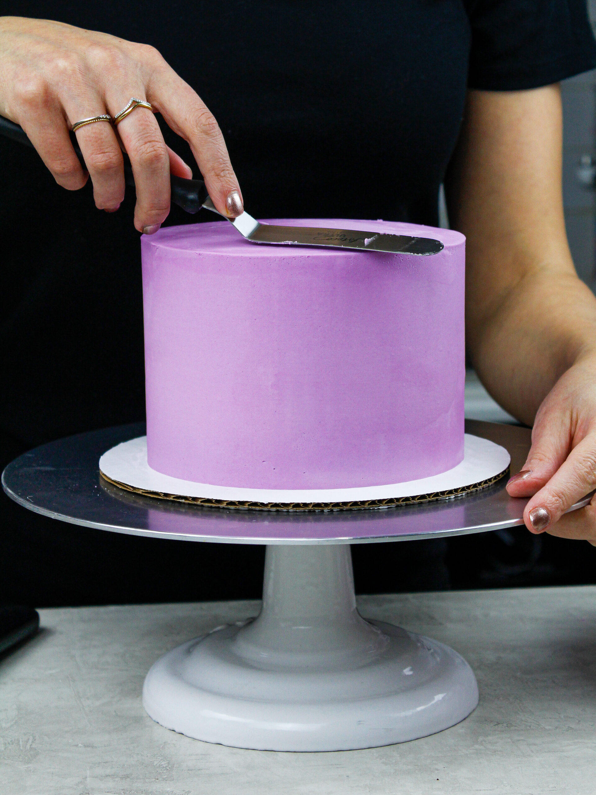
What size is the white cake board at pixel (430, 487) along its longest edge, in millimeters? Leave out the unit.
201
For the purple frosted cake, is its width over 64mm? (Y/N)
Y
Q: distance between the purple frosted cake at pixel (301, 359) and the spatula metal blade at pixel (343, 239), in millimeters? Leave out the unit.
63
